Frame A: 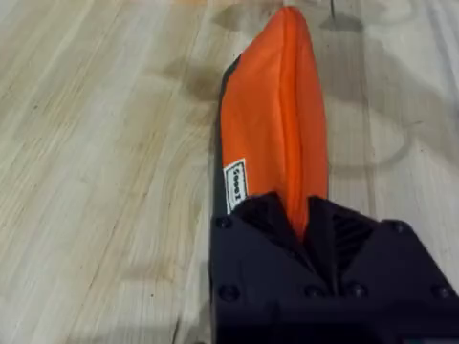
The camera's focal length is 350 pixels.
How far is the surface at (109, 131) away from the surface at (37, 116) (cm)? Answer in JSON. {"estimate_cm": 7.3}
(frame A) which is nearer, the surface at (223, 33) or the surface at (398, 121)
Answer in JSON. {"estimate": "surface at (398, 121)"}
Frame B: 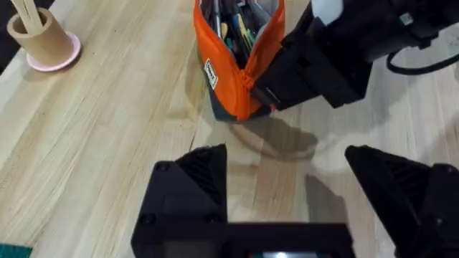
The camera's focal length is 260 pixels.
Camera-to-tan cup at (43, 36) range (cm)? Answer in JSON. {"estimate_cm": 35.3}
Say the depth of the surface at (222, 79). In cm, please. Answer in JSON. {"estimate_cm": 31.1}
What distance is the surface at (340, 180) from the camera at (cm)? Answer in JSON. {"estimate_cm": 31.6}
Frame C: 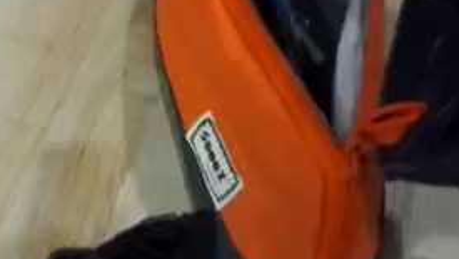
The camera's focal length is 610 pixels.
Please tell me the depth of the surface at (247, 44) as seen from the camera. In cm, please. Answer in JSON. {"estimate_cm": 21.5}
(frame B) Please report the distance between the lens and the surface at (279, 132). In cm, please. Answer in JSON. {"estimate_cm": 34.5}
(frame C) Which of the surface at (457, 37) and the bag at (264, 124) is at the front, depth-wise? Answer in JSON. {"estimate": "surface at (457, 37)"}
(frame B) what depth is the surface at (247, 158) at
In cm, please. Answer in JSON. {"estimate_cm": 33.0}
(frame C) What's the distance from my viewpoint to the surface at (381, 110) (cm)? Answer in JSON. {"estimate_cm": 19.1}
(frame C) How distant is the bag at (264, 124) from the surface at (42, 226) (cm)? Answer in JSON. {"estimate_cm": 12.3}
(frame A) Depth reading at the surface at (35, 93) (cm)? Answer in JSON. {"estimate_cm": 33.2}
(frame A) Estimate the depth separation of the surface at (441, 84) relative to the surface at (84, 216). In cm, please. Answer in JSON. {"estimate_cm": 10.3}
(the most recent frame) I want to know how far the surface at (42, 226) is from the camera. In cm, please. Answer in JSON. {"estimate_cm": 27.4}
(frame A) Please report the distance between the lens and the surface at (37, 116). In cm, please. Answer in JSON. {"estimate_cm": 31.7}
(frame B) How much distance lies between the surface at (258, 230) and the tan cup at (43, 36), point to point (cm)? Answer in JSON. {"estimate_cm": 39.7}
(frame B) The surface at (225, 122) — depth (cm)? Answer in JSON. {"estimate_cm": 35.2}
